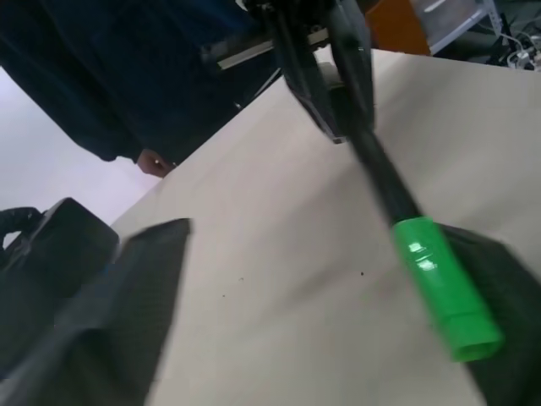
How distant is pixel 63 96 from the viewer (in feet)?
2.321

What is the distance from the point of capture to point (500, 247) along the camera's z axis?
7.1 cm

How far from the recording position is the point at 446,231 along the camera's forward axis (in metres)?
0.083

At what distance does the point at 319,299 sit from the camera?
195 mm

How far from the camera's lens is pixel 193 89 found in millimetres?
719

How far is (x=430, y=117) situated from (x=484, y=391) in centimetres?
21.8

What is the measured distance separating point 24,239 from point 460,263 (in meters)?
0.500

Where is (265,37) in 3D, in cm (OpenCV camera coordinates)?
(-0.4, -8.6, 17.3)

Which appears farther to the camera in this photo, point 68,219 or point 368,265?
point 68,219

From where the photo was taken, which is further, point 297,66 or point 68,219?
point 68,219

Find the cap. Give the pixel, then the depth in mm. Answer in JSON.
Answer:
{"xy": [445, 288], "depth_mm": 72}

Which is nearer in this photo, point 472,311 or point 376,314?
point 472,311

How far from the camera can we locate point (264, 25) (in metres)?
0.169

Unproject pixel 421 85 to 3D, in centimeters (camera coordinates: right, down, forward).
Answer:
(12.7, -10.1, 28.4)

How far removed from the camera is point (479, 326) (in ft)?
0.210

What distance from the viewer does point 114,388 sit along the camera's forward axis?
6.4cm

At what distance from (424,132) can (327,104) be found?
136 mm

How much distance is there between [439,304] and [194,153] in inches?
25.16
